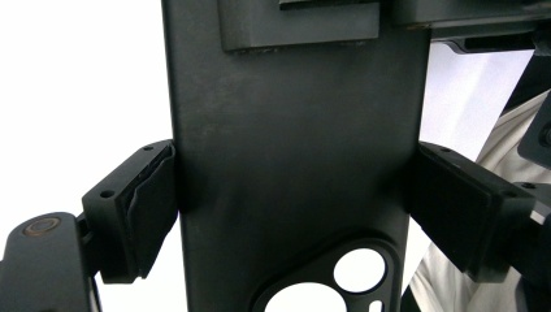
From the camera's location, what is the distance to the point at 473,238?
0.222 feet

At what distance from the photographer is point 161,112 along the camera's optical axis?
0.184 meters

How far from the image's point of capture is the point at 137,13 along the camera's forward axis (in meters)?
0.169

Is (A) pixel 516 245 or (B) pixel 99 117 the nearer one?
(A) pixel 516 245

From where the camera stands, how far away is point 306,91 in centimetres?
7.4

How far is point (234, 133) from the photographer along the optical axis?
0.076 m

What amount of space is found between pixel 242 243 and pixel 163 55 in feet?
0.463

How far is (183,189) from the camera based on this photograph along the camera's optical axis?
0.083 m

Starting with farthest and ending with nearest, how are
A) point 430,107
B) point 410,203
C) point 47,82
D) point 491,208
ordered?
point 430,107 → point 47,82 → point 410,203 → point 491,208

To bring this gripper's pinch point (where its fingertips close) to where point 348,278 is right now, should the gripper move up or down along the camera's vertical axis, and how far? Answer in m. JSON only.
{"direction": "down", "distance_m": 0.037}

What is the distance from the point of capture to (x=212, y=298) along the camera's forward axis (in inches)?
3.56

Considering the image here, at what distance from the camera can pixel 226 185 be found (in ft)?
0.264

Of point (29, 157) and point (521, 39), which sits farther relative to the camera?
point (29, 157)

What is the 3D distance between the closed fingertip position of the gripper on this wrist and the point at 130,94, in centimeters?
13.0

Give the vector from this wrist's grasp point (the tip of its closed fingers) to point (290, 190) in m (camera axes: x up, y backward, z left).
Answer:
(-0.008, 0.030, 0.006)

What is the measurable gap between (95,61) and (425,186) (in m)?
0.192

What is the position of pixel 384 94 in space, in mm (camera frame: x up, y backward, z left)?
(17, -76, -29)

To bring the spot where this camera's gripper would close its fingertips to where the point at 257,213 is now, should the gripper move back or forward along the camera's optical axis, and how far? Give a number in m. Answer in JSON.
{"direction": "back", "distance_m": 0.029}

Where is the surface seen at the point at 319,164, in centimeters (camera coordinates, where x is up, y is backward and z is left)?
(-0.2, -8.0, -1.2)

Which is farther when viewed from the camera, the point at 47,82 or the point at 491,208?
the point at 47,82

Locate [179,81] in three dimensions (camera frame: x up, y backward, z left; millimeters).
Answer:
(20, -74, 25)

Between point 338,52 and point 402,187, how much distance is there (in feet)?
0.147

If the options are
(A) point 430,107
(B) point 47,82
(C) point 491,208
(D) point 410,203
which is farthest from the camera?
(A) point 430,107

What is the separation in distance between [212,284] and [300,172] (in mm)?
46

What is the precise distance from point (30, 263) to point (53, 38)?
17.3 centimetres

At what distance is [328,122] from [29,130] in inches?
7.92

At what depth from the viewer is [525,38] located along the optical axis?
0.088 metres
